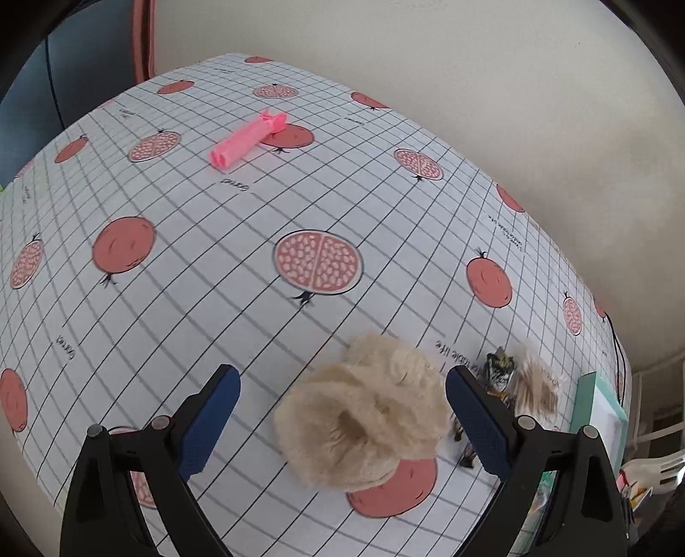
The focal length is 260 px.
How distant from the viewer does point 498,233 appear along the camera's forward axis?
11.68 inches

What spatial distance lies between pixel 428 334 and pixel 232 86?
47.1 cm

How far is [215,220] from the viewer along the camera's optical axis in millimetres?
202

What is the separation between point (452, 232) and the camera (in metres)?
0.268

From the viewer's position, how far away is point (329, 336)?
0.187 m

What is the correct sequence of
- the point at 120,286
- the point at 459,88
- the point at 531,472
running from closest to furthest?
1. the point at 531,472
2. the point at 120,286
3. the point at 459,88

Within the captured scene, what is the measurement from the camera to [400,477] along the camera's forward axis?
0.507 feet

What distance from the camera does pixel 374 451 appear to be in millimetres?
132

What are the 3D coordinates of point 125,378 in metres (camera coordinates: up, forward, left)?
(-0.059, 0.133, 0.153)

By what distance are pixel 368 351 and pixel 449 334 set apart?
86mm

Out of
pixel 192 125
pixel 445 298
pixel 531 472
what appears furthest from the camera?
pixel 192 125

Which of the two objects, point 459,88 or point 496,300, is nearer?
point 496,300

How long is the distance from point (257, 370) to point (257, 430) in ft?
0.133

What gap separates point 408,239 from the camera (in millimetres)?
245

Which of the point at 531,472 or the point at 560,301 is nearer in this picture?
the point at 531,472

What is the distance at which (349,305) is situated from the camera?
0.201 meters

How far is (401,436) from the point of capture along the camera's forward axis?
0.131 m

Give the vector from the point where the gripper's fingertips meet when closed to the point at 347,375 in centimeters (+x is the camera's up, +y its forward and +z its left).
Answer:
(-0.6, 0.1, -0.4)

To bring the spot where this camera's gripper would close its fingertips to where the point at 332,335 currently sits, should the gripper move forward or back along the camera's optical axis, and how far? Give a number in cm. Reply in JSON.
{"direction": "forward", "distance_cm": 5.7}

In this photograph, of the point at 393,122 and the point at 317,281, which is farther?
the point at 393,122

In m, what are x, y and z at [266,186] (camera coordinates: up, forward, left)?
(0.104, 0.230, 0.072)

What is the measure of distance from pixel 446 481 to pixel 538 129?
0.508m

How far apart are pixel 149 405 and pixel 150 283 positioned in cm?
9.2

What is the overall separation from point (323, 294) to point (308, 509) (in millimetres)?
159

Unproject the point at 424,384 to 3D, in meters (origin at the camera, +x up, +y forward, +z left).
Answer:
(-0.062, 0.170, -0.057)

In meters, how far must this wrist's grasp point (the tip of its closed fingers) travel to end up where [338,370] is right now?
0.006

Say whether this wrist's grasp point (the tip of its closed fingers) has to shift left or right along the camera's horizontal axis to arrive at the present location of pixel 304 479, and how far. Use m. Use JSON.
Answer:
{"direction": "left", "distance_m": 0.022}
